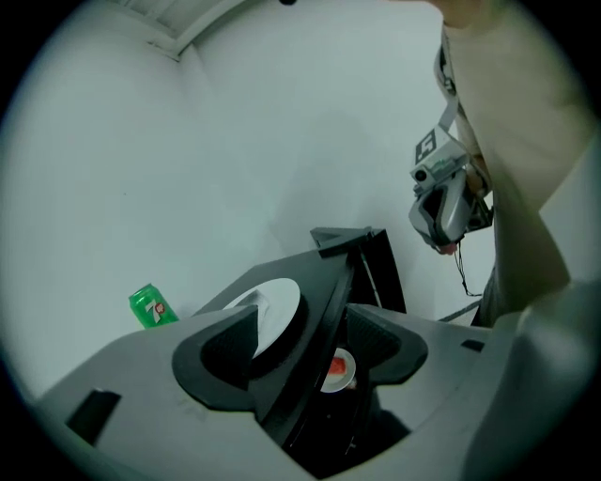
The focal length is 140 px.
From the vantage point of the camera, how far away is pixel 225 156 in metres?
0.590

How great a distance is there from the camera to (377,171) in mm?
539

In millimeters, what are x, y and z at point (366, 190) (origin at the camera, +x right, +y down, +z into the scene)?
(275, -213, 565)

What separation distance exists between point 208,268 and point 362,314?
50.8 cm

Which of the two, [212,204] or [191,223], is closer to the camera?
[191,223]

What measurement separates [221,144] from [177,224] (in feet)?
1.558

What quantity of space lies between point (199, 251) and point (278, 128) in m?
0.611

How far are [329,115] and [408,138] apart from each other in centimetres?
37.0

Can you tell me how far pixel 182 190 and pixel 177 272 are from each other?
30.8 cm

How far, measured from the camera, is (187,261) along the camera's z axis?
368 mm

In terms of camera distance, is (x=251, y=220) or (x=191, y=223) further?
(x=251, y=220)

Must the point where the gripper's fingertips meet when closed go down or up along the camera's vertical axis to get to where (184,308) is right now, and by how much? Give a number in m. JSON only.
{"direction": "down", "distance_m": 0.139}

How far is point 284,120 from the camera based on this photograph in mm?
534

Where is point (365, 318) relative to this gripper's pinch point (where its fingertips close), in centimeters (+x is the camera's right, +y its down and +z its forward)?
(2.6, -1.0, -4.3)

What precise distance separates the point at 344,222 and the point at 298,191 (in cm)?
24.5

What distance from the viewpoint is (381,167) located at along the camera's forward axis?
1.747 feet

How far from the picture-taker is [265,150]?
0.577 meters

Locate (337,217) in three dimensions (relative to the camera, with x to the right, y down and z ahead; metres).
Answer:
(0.153, -0.097, 0.610)

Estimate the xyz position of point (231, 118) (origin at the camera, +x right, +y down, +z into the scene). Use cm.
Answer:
(-36.0, -61.0, 54.3)

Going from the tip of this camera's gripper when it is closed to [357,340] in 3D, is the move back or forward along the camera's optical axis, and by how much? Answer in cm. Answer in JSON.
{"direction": "back", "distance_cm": 3.5}

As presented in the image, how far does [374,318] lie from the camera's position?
0.064 meters

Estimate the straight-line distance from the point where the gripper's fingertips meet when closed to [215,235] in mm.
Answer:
530

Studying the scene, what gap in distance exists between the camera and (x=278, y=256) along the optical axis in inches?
26.89

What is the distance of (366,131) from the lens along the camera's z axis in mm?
503

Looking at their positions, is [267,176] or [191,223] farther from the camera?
[267,176]
